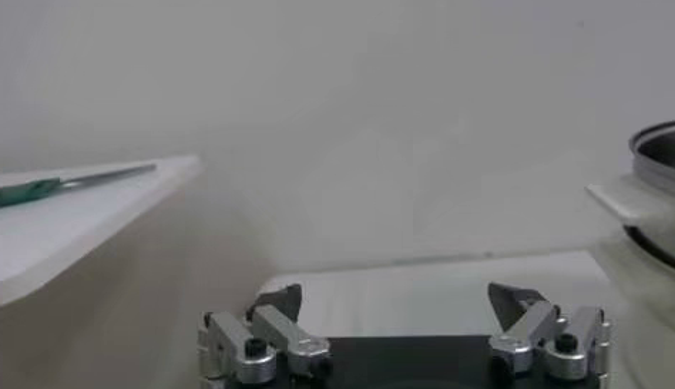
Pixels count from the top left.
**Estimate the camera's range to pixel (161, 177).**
About 54.4 centimetres.

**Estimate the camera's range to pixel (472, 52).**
About 61.2 centimetres.

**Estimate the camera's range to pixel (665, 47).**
About 58.8 centimetres.

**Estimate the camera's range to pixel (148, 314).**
About 78.6 centimetres.

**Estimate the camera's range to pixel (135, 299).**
About 78.0 centimetres.

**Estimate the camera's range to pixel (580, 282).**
About 59.6 centimetres.

